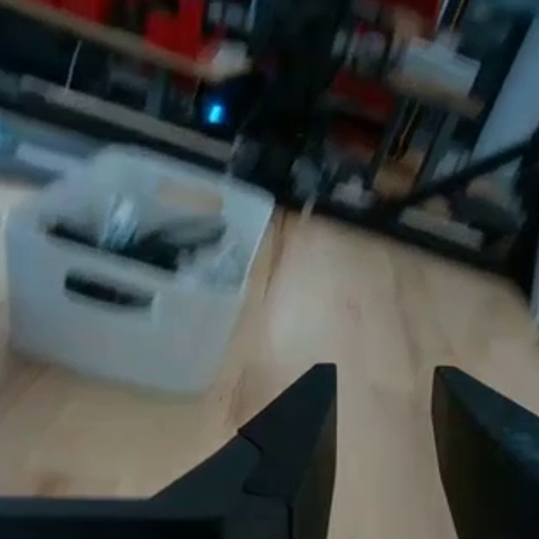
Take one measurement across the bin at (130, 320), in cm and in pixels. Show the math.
Physical size: about 12.6 cm
Edges: (4, 231), (245, 298)
Size in the image = sqrt((245 - 4)^2 + (298 - 231)^2) = 250 px
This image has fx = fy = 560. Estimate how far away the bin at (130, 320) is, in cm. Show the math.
Distance from the camera = focal length * physical size / size in the image = 560 * 12.6 / 250 = 28.2 cm
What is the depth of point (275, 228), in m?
0.634
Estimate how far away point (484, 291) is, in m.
0.702
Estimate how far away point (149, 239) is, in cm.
40.7
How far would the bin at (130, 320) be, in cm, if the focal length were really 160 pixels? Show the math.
Distance from the camera = focal length * physical size / size in the image = 160 * 12.6 / 250 = 8.1 cm
